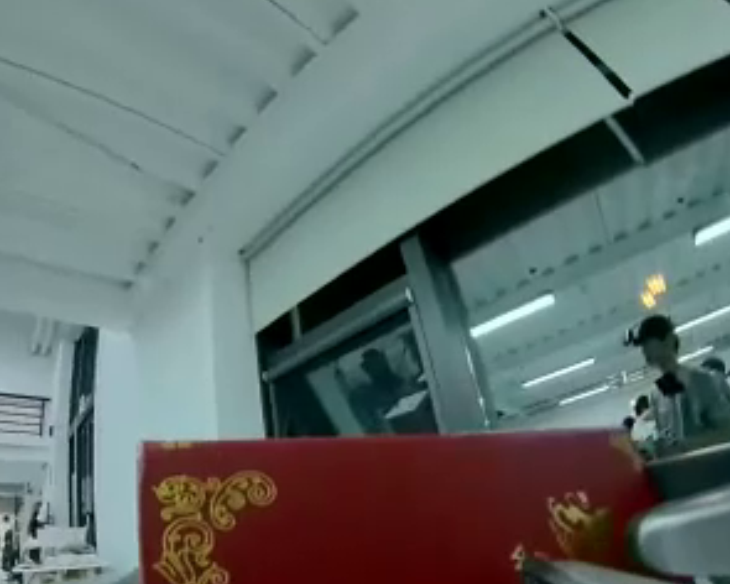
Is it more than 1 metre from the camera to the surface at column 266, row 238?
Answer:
yes
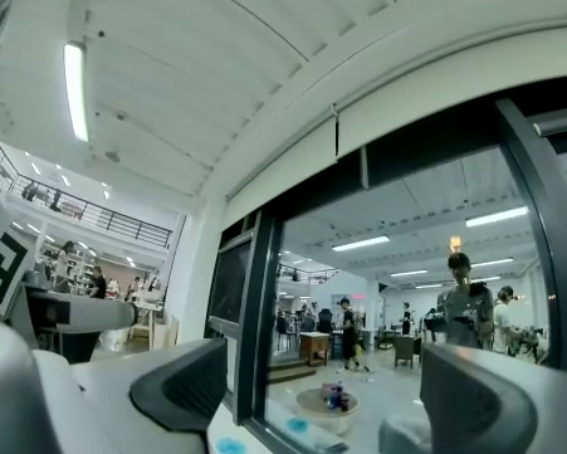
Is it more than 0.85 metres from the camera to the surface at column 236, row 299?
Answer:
yes
